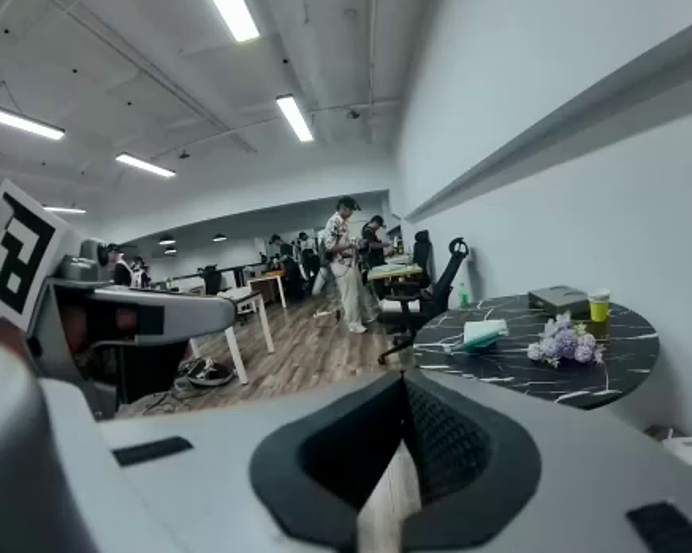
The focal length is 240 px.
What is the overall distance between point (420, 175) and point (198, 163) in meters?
4.384

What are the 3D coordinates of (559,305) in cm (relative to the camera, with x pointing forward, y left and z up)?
(60.9, -71.6, -11.6)

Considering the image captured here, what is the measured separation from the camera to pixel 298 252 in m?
5.336

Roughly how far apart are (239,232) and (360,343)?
3920mm

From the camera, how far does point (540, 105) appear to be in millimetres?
563

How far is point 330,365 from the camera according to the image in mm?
2248

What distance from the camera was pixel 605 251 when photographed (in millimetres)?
549

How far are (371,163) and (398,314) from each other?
133.75 inches

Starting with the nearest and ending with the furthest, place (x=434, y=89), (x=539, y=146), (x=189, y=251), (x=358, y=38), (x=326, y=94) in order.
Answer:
(x=539, y=146), (x=434, y=89), (x=358, y=38), (x=326, y=94), (x=189, y=251)

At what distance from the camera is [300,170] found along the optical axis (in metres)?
4.337

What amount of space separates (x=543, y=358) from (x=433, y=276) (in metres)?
3.011

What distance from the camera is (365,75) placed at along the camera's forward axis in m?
2.417

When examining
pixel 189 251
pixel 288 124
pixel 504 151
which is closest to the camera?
pixel 504 151

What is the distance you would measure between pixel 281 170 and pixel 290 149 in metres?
0.435

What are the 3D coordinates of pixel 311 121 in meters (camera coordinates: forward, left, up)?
(3.290, 0.626, 2.331)

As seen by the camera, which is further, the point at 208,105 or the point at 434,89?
the point at 208,105

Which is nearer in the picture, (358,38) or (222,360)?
(358,38)

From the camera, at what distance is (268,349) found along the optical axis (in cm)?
282.2

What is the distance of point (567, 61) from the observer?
36.7 cm

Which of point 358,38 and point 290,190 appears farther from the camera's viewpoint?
point 290,190

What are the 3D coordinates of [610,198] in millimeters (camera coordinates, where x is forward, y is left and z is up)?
(481, -899, 261)

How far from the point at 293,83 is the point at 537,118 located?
3183 mm

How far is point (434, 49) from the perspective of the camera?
1.328 m
